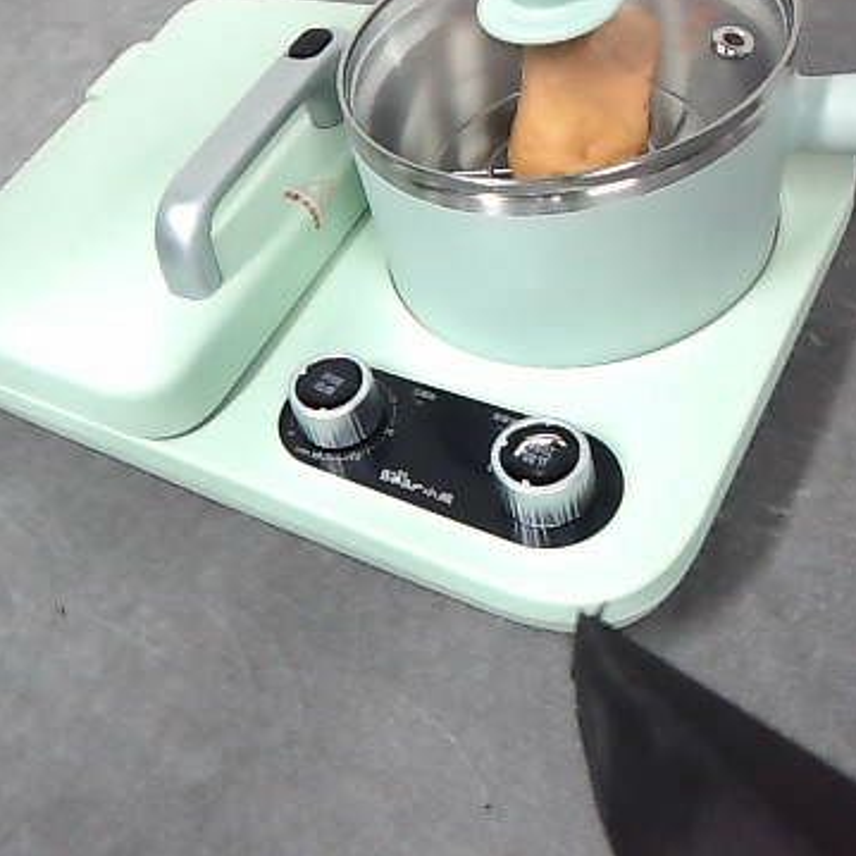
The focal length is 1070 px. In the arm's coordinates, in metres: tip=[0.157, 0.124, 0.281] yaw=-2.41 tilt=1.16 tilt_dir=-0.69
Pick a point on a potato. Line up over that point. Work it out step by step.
Potato: at (582, 96)
Where the gripper would land: below the picture
Error right in the picture ≈ 0.071 m
Error up in the picture ≈ 0.271 m
Picture right, in the arm's axes = (cos(yaw), sin(yaw)) = (cos(-2.41), sin(-2.41)) = (-0.744, -0.668)
Picture up, in the arm's axes = (-sin(yaw), cos(yaw)) = (0.668, -0.744)
Move = error right × picture right + error up × picture up = 0.071 × (-0.744, -0.668) + 0.271 × (0.668, -0.744) = (0.128, -0.249) m
Goal = tip + move = (0.157, 0.124) + (0.128, -0.249) = (0.285, -0.125) m
Distance to move = √(0.128² + (-0.249)²) = 0.280 m
Already lined up (within 0.02 m)? 0.280 ≥ 0.02, so no
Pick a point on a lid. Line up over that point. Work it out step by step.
Lid: at (575, 32)
Where the gripper would land: below the picture
Error right in the picture ≈ 0.072 m
Error up in the picture ≈ 0.272 m
Picture right, in the arm's axes = (cos(yaw), sin(yaw)) = (cos(-2.41), sin(-2.41)) = (-0.744, -0.668)
Picture up, in the arm's axes = (-sin(yaw), cos(yaw)) = (0.668, -0.744)
Move = error right × picture right + error up × picture up = 0.072 × (-0.744, -0.668) + 0.272 × (0.668, -0.744) = (0.128, -0.250) m
Goal = tip + move = (0.157, 0.124) + (0.128, -0.250) = (0.285, -0.126) m
Distance to move = √(0.128² + (-0.250)²) = 0.281 m
Already lined up (within 0.02 m)? 0.281 ≥ 0.02, so no
